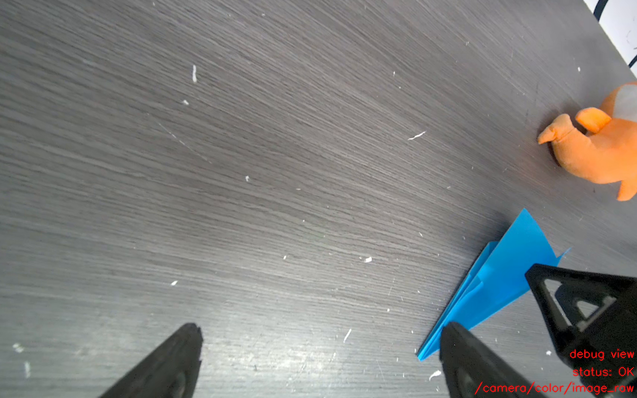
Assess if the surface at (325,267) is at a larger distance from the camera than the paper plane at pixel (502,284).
No.
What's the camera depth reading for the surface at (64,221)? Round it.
13 centimetres.
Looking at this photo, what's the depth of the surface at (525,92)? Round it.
31 centimetres.
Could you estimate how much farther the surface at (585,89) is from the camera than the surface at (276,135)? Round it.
21 centimetres.
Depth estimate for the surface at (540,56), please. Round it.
33 centimetres.
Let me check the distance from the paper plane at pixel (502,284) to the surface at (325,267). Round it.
20 centimetres.
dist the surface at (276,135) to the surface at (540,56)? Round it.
39 centimetres.
